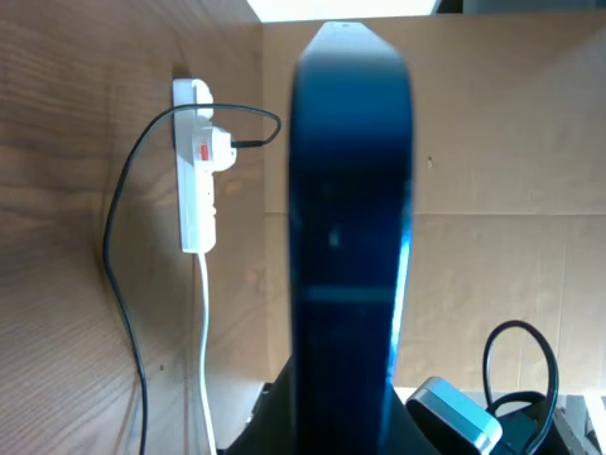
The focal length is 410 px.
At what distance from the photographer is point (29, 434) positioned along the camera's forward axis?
11.31 inches

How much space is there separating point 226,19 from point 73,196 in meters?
0.47

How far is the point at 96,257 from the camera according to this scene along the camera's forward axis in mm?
356

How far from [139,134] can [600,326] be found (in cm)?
96.4

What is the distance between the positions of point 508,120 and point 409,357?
569 millimetres

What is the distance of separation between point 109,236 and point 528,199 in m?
0.80

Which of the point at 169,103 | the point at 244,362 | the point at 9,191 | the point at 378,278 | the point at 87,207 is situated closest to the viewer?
the point at 378,278

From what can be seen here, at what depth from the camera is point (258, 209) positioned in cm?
89.0

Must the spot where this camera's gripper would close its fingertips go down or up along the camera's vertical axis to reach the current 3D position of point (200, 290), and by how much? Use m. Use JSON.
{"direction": "down", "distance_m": 0.052}

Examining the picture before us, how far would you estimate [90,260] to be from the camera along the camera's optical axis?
13.71 inches

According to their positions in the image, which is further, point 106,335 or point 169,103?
point 169,103

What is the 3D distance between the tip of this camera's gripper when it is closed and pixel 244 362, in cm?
73.8

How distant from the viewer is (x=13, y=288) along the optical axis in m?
0.27

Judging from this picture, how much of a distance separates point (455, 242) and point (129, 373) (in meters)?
0.70

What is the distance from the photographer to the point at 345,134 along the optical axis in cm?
4.6

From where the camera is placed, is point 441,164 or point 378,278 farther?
point 441,164

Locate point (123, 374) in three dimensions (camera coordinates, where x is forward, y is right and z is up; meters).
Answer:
(0.395, -0.167, -0.137)

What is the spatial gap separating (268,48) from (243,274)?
1.626 feet

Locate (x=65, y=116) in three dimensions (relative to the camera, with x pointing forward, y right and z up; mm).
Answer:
(317, -175, 82)

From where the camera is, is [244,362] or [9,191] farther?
[244,362]

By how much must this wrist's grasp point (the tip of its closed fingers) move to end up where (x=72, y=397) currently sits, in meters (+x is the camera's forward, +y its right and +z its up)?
(0.233, -0.183, -0.097)

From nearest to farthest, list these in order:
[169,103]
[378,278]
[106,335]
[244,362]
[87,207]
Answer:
[378,278] < [87,207] < [106,335] < [169,103] < [244,362]

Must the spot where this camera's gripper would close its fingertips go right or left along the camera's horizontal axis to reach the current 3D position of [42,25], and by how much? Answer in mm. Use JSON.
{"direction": "left", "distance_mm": 185}

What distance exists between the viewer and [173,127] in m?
0.49

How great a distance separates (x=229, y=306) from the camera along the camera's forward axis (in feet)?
2.30

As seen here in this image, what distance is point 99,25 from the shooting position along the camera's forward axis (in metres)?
0.35

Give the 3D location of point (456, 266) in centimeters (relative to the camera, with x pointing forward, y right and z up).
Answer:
(89.2, 34.4, -8.6)
